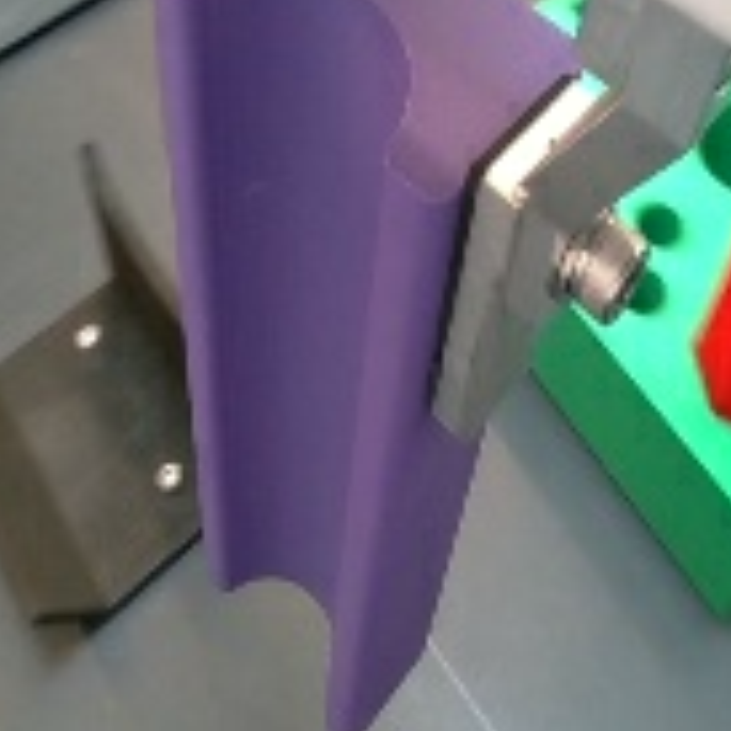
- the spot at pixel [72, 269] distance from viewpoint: 432 millimetres.
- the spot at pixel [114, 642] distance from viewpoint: 341 millimetres.
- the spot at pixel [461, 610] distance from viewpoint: 355 millimetres.
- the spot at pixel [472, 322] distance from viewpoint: 130 millimetres.
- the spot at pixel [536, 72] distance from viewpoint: 128 millimetres.
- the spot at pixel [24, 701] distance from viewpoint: 327 millimetres.
